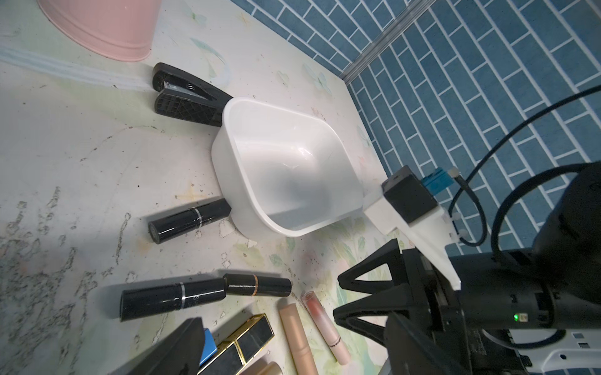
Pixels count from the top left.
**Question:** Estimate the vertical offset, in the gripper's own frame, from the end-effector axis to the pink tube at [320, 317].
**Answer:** down by 0.15 m

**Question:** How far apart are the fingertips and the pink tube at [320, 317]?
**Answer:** 0.19 m

